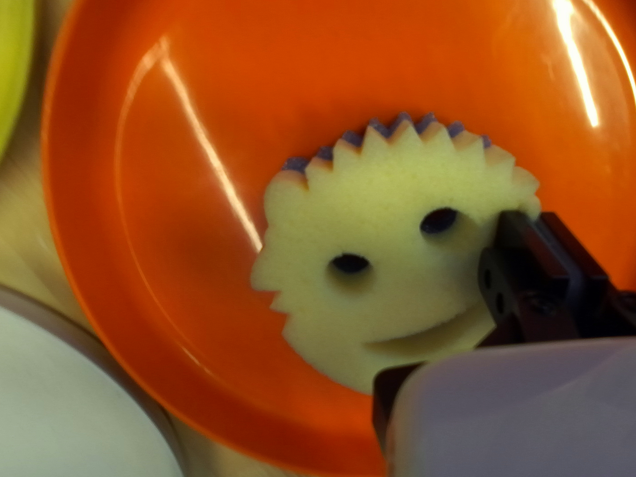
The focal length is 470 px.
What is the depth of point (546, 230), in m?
0.14
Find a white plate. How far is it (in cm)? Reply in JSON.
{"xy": [0, 397], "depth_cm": 23.9}
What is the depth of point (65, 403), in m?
0.24
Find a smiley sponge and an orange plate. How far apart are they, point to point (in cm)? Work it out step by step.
Smiley sponge: pixel (377, 251), depth ~ 15.9 cm
Orange plate: pixel (178, 132), depth ~ 18.4 cm
Gap in the image plane ~ 8.9 cm
Depth gap = 18.4 - 15.9 = 2.5 cm
Straight-line distance = sqrt(gap in the image plane**2 + depth gap**2) = sqrt(8.9**2 + 2.5**2) = 9.2 cm
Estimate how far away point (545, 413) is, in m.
0.07
